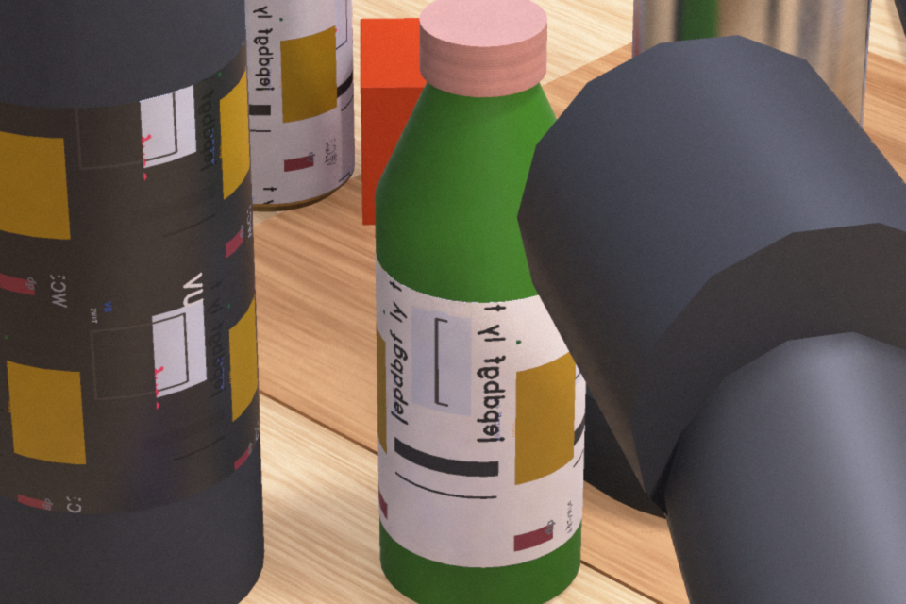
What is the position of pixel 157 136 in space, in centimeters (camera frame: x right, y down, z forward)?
(-6.7, -3.8, 72.8)

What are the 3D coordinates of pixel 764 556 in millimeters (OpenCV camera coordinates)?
(41, 33, 416)

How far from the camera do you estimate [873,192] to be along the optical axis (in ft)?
1.429

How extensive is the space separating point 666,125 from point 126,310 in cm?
31.3

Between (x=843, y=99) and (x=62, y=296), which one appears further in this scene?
(x=843, y=99)

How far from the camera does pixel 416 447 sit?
0.785 m

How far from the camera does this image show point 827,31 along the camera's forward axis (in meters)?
0.789

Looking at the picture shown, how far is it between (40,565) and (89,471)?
0.108 feet

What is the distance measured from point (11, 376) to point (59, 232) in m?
0.044

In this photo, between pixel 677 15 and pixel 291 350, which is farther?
pixel 291 350

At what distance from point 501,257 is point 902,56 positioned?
1.202 ft

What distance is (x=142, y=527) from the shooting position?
2.554 feet

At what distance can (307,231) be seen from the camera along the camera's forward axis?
97.4cm

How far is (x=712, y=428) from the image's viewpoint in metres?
0.430

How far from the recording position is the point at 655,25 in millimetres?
799

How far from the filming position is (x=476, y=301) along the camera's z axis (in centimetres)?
75.7

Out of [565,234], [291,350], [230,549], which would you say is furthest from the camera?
[291,350]
